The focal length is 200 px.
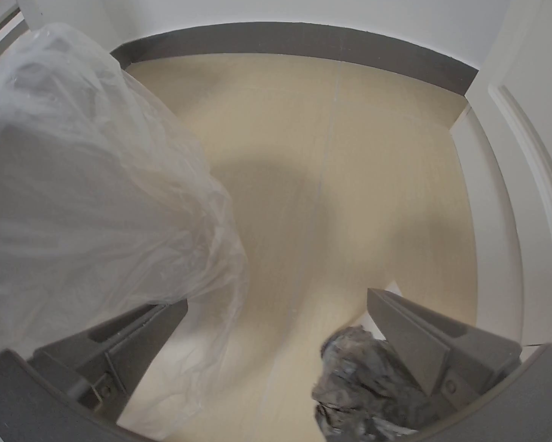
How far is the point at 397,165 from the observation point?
0.278 m

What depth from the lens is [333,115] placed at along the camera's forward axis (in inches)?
12.81

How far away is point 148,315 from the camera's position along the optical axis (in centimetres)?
6.8

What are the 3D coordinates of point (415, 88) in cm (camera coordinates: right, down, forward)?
(35.9, -32.3, 36.1)

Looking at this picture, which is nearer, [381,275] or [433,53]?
[381,275]

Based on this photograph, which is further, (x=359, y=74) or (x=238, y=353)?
(x=359, y=74)

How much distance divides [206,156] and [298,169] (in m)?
0.153

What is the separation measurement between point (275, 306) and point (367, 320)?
0.353ft

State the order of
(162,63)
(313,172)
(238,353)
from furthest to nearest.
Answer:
(162,63) → (313,172) → (238,353)

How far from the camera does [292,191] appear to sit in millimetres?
271

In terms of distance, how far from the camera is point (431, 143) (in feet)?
0.962

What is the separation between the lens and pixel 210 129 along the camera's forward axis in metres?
0.327

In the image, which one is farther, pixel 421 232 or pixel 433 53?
pixel 433 53

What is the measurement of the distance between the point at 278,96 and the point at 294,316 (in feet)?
1.276

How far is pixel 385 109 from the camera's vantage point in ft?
1.082

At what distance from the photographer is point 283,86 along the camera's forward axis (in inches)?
14.52

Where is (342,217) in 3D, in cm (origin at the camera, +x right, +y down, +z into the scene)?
(8.7, -0.3, 25.3)

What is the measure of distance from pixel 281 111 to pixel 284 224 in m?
0.224

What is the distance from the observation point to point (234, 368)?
0.195 m

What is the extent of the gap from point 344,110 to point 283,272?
1.039 feet

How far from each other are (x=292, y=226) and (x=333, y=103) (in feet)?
0.890

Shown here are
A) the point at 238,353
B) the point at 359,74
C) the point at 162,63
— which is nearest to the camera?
the point at 238,353

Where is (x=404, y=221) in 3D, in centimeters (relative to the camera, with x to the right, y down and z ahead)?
(17.9, 0.4, 24.5)
